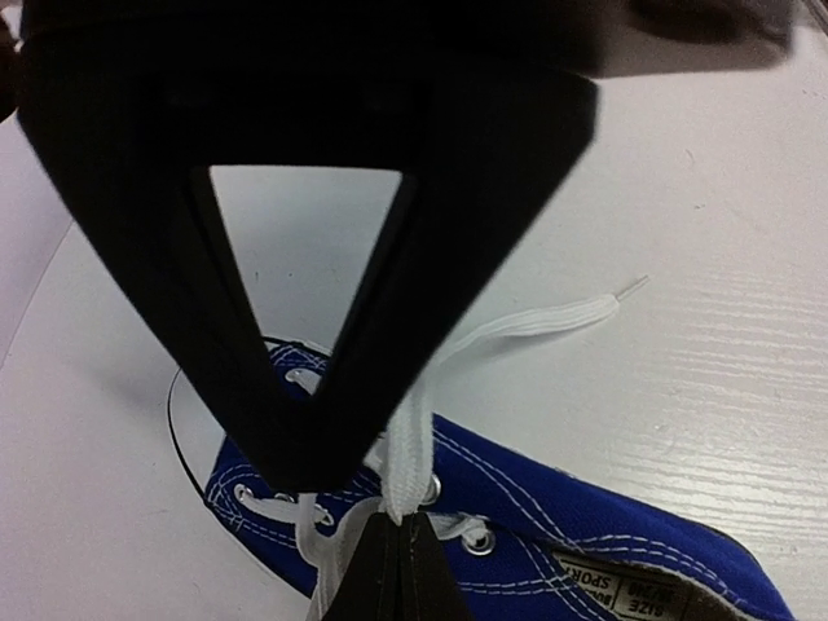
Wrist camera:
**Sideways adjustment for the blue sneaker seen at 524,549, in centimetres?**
Right 3.2 cm

